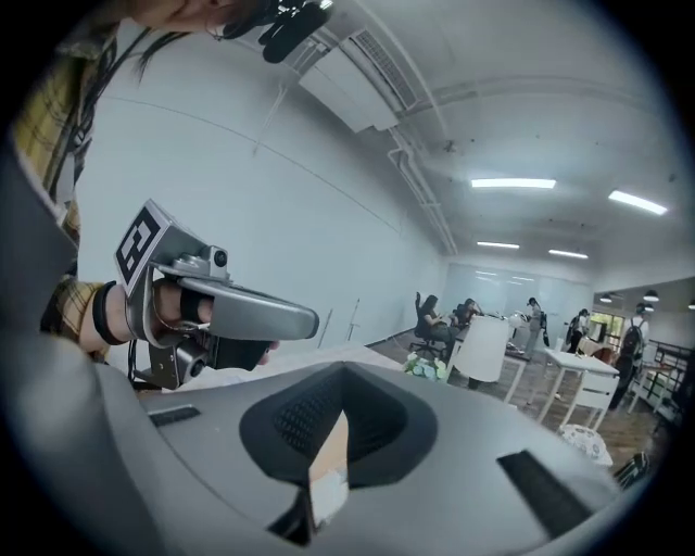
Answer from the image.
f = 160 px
Where along the depth axis is the spot at 477,200, counting from the camera, in cm? Round it. Spell it out.

Two hundred sixty-five centimetres.

I need to know if the spot at 345,327 is closer than 100 centimetres to the camera.

No.

What's the front-to-back distance from the spot at 225,245 to the spot at 431,192, relative to the camera, in cm? Round it. Spell it out.

One hundred fifteen centimetres.

Which would the camera see as farther away: the spot at 306,291 or the spot at 216,244?

The spot at 306,291.

Tell me the distance between the camera and the spot at 245,265. (in cm) Round it. Spell it out.

One hundred twenty centimetres.

